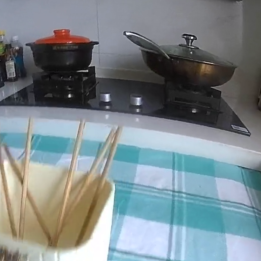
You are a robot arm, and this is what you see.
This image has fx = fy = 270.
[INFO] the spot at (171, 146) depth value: 63.5 cm.
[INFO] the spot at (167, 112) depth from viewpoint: 75.5 cm.
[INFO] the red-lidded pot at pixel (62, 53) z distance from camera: 82.7 cm.
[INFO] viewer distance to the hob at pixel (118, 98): 83.5 cm.
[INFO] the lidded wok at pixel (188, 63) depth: 73.6 cm.
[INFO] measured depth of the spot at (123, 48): 113.5 cm.
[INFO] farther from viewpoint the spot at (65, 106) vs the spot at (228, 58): The spot at (228, 58).
